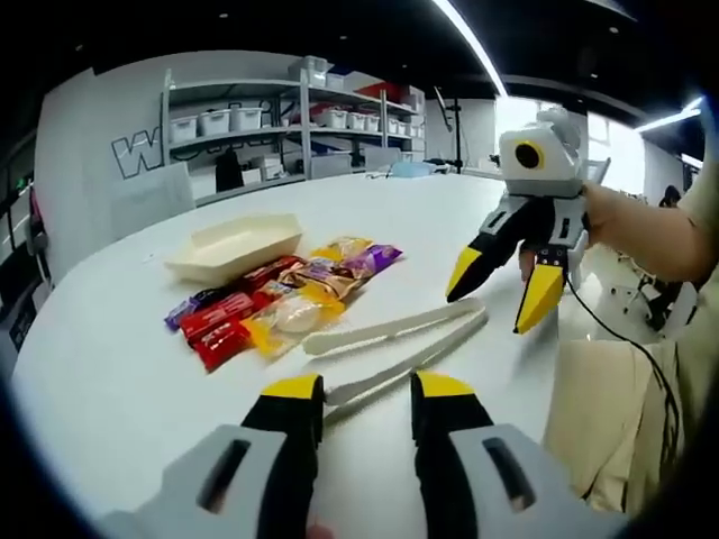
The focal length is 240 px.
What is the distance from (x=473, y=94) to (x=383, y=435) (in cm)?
579.1

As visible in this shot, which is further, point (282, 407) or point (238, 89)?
point (238, 89)

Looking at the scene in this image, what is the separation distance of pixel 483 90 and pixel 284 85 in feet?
13.982

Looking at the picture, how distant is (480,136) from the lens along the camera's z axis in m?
4.064

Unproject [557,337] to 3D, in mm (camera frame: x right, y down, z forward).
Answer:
(155, 54, 137)

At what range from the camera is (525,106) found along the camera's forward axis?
10.381ft

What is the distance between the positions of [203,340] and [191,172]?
2.351 meters

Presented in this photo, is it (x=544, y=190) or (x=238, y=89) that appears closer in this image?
(x=544, y=190)

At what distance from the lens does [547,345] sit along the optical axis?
13.3 centimetres

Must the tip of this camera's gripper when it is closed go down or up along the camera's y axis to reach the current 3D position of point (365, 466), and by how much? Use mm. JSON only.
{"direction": "down", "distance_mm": 39}

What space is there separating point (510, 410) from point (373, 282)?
16.7 cm

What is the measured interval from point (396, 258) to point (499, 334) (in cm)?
15.2

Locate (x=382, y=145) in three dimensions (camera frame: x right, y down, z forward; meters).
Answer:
(0.280, -1.880, 3.215)

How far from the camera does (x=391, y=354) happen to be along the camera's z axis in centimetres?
14.7

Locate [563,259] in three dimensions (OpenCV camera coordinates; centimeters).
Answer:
(13.3, -0.7, 11.6)

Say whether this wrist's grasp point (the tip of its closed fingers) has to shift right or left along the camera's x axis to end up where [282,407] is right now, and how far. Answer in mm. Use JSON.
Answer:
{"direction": "left", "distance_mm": 27}

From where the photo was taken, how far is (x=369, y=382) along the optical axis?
0.393ft

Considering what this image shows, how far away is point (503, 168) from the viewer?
17.6cm

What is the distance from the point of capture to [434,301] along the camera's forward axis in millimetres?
196

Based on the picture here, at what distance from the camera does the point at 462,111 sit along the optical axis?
406.2 cm

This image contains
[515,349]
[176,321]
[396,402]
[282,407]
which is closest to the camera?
[282,407]

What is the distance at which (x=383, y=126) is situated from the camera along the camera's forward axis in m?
3.021

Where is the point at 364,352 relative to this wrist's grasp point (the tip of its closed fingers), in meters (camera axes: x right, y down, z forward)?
(0.003, 0.003, 0.025)

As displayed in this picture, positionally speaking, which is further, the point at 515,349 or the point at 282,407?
the point at 515,349

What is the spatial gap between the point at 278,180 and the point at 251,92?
43.68 inches

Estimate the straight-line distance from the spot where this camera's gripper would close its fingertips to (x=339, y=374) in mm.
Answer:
20

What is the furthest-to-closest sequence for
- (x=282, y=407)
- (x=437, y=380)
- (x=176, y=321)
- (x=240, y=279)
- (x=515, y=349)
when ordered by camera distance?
(x=240, y=279), (x=176, y=321), (x=515, y=349), (x=437, y=380), (x=282, y=407)
